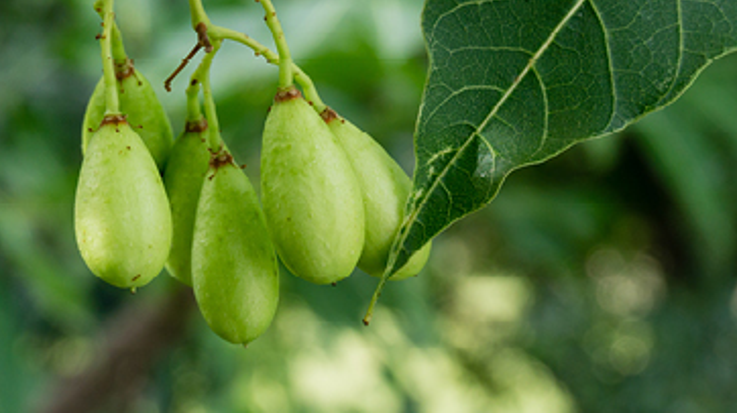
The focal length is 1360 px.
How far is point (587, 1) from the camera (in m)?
0.16
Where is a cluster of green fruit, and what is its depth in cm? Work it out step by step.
Position in the image: (222, 206)
Endpoints: (80, 190), (426, 247)
Size in pixels = sqrt((426 - 80)^2 + (247 - 190)^2) = 351 px
Physical size: about 4.0 cm
Distance from the camera = focal length * physical size / size in pixels = 1360 * 4.0 / 351 = 15.5 cm
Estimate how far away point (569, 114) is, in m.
0.15
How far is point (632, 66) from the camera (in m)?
0.16
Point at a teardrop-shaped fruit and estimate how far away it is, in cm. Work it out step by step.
Position in the image: (233, 255)
Endpoints: (222, 153), (243, 342)
Size in pixels = sqrt((243 - 222)^2 + (342 - 153)^2) = 190 px
Physical size: about 2.2 cm
Distance from the camera = focal length * physical size / size in pixels = 1360 * 2.2 / 190 = 15.7 cm
